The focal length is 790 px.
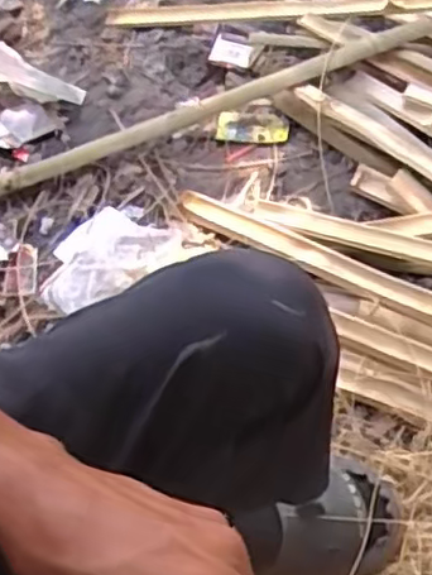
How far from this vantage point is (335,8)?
47.06 inches

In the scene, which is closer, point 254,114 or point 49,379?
point 49,379

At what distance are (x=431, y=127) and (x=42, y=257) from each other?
0.562 metres

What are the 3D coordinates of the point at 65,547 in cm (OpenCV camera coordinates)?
(-6.2, 10.8, 33.8)

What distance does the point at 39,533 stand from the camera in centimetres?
34.2

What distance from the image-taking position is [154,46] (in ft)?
4.014

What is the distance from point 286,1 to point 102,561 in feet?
3.447

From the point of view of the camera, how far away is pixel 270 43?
1.203 meters

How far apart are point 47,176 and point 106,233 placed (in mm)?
122

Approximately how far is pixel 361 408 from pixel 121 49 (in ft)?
2.201

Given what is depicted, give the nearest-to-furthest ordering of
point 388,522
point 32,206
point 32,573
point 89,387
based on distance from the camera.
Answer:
point 32,573, point 89,387, point 388,522, point 32,206

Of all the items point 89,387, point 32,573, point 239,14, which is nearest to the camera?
point 32,573

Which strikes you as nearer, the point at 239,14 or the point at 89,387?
the point at 89,387

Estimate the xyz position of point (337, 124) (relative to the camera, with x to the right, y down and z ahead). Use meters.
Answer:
(0.172, -0.231, 1.101)

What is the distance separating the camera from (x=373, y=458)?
88.9 cm

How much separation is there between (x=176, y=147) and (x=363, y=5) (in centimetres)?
37.5

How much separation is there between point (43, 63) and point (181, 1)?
240 millimetres

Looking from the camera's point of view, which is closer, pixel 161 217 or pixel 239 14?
pixel 161 217

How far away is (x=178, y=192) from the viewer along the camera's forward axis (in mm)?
1085

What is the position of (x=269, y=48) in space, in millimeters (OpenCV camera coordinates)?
(83, -367, 1203)

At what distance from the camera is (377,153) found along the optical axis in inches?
42.97

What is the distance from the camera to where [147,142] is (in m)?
1.126

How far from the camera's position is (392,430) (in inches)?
35.96
